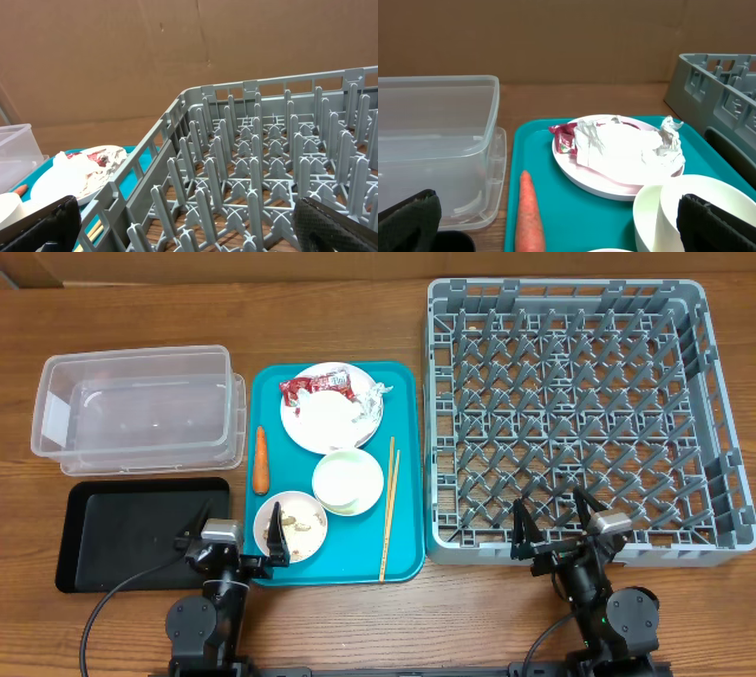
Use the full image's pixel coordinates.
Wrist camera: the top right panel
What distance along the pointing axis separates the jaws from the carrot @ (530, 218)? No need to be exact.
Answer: 11 cm
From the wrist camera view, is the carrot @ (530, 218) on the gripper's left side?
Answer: yep
